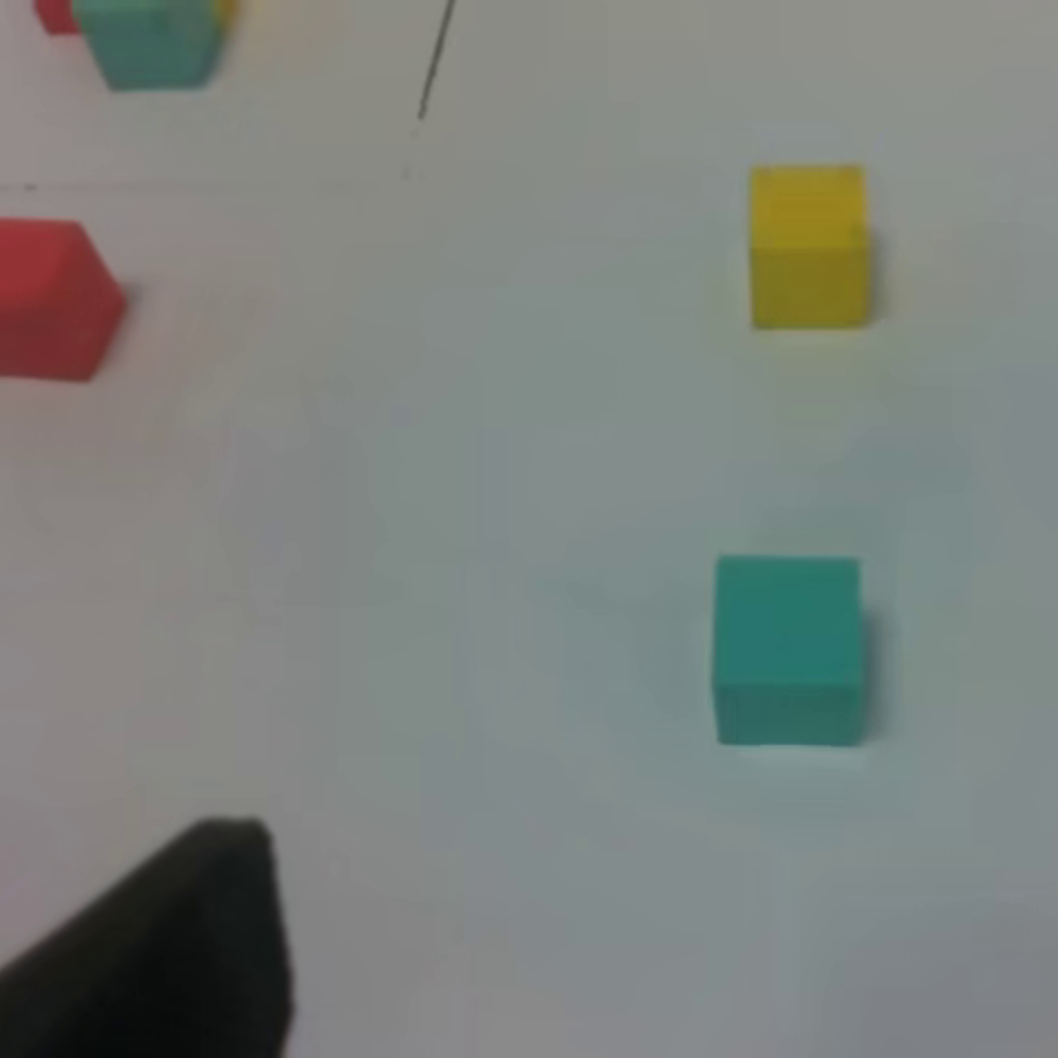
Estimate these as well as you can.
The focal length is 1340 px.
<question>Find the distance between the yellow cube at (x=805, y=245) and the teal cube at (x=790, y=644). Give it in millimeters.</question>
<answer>152 mm.</answer>
